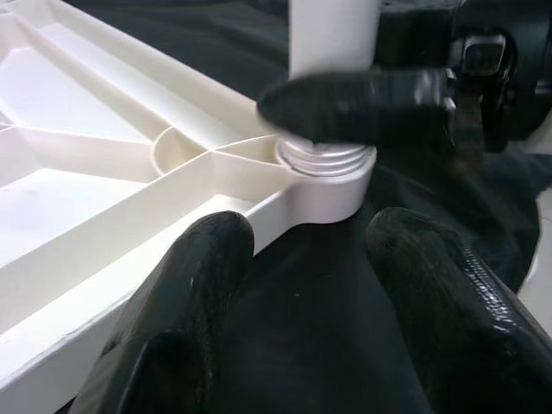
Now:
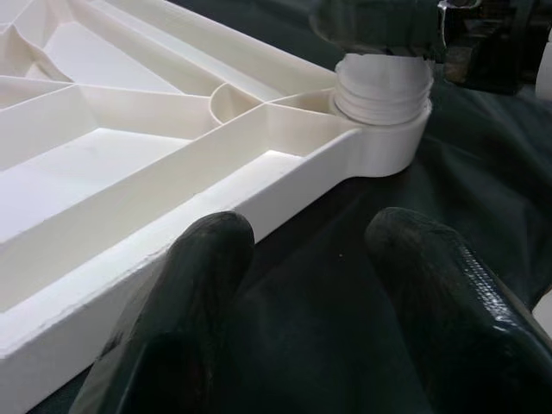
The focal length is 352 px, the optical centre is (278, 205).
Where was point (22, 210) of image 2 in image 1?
out of view
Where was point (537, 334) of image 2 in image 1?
on the gripper
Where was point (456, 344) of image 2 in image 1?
on the gripper
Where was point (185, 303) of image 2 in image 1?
on the gripper
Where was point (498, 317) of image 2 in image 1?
on the gripper
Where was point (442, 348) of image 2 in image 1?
on the gripper
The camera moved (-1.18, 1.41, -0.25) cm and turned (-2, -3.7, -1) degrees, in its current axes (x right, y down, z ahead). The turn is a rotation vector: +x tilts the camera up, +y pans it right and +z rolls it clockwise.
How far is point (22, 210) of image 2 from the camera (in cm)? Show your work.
Same point in image 1: out of view, so can't triangulate
Estimated depth ≈ 15.8 cm
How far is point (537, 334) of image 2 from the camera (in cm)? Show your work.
Same point in image 1: it moves with the camera, so can't triangulate
Estimated depth ≈ 5.6 cm
